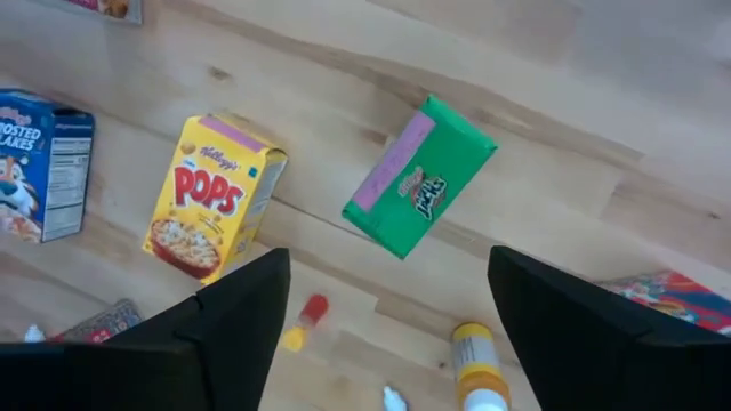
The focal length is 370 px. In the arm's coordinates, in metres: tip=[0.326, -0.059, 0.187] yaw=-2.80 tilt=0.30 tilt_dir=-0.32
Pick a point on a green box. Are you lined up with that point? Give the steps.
Green box: at (419, 176)
Going straight down, the gripper lands at: (421, 217)
Offset right in the image ~ -0.002 m
Offset up in the image ~ 0.020 m
Image right, in the arm's axes = (cos(yaw), sin(yaw)) = (cos(-2.80), sin(-2.80)) = (-0.942, -0.335)
Image up, in the arm's axes = (-sin(yaw), cos(yaw)) = (0.335, -0.942)
Move = offset right * image right + offset up * image up = -0.002 * (-0.942, -0.335) + 0.020 * (0.335, -0.942) = (0.009, -0.018) m
Target = tip + move = (0.326, -0.059) + (0.009, -0.018) = (0.335, -0.077) m
Distance to move = sqrt(0.009**2 + (-0.018)**2) = 0.02012 m
Lined up (within 0.02 m)? 0.02012 >= 0.02, so no
